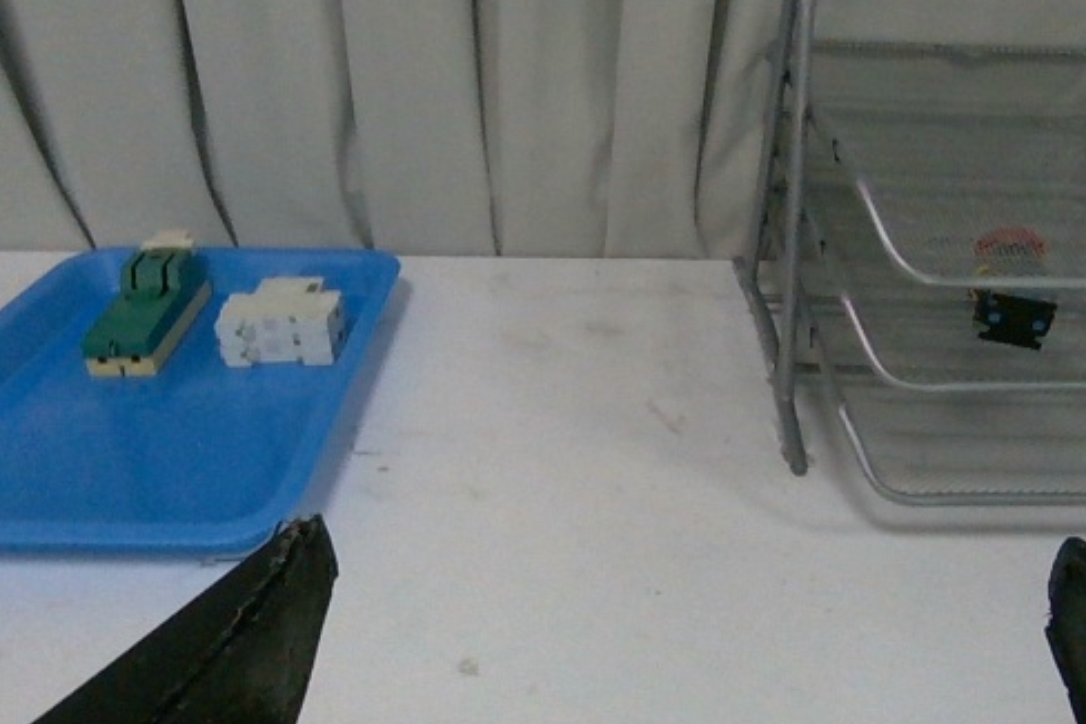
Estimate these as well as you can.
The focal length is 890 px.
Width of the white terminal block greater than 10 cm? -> no
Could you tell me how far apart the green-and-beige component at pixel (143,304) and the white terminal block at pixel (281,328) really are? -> about 11.8 cm
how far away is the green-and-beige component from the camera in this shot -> about 64.2 cm
